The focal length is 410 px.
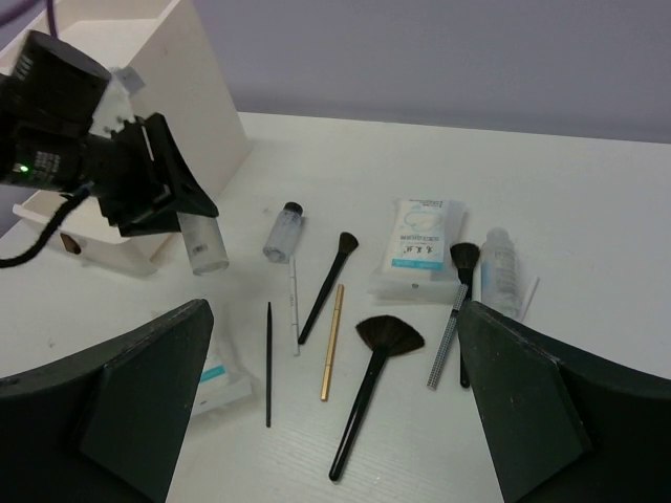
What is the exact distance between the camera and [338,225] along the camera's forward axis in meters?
0.61

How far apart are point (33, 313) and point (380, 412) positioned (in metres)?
0.53

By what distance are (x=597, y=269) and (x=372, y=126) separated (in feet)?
1.43

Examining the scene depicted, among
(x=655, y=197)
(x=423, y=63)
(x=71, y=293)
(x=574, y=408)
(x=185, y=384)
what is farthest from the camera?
(x=423, y=63)

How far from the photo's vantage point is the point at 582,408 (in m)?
0.07

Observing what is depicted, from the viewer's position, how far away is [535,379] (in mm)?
90

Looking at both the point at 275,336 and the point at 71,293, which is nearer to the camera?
the point at 275,336

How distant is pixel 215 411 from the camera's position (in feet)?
1.52

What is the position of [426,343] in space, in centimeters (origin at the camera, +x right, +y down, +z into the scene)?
(10.8, 10.6, 47.1)

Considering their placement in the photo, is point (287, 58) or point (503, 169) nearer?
point (503, 169)

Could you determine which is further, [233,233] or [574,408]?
[233,233]

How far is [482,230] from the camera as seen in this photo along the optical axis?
0.56 meters

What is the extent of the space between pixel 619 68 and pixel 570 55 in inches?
2.68

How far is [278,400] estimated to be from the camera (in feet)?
1.50

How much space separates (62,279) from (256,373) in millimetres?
383

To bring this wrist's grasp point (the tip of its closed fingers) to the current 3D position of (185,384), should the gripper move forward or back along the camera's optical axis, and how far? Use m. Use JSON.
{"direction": "back", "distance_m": 0.025}

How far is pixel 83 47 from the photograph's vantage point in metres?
0.60

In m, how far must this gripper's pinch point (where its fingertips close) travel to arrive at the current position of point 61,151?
0.28

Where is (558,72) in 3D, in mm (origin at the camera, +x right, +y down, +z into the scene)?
(337, -264, 608)

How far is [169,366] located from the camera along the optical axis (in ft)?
0.37

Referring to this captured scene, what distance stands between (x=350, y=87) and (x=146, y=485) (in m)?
0.76

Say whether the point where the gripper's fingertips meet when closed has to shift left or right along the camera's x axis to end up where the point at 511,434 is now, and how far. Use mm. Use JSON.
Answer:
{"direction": "right", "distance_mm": 45}

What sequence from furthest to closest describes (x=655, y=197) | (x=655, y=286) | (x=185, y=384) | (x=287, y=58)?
(x=287, y=58) → (x=655, y=197) → (x=655, y=286) → (x=185, y=384)

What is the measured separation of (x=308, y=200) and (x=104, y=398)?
1.916 feet

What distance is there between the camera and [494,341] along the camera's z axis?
11.3 cm

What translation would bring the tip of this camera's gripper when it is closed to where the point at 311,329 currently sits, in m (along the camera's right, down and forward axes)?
(-0.024, 0.077, 0.359)

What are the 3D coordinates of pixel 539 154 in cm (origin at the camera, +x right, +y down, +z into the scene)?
(31.8, -14.6, 62.8)
